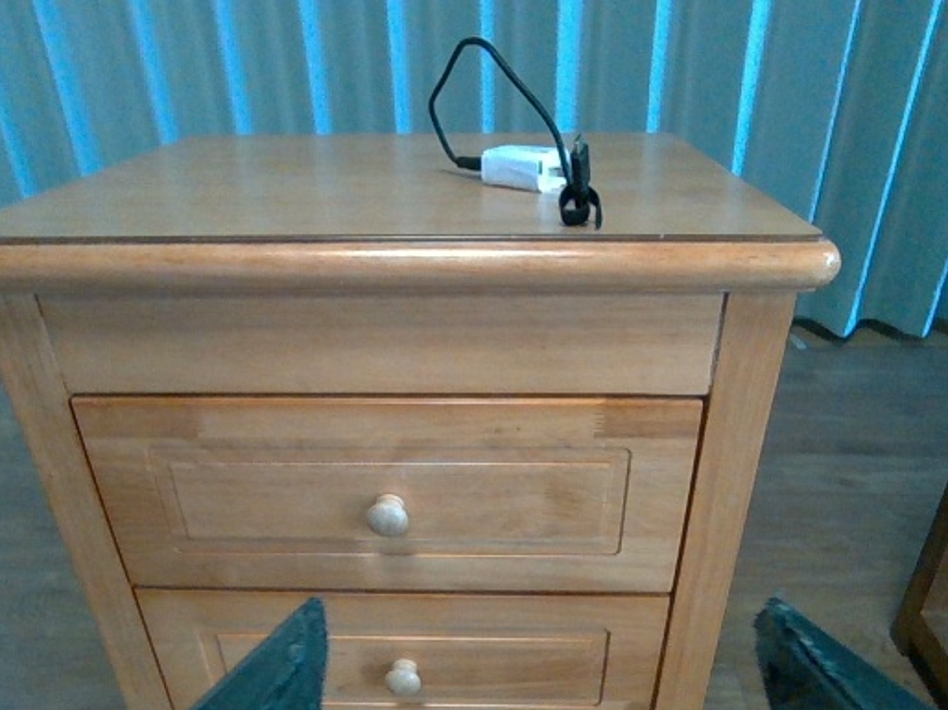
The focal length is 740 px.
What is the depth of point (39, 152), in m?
1.439
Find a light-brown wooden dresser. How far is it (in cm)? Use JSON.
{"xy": [379, 367], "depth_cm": 42.3}
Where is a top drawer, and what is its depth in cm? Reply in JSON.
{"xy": [386, 489], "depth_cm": 46.4}
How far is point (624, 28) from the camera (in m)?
1.282
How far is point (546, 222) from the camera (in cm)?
40.1
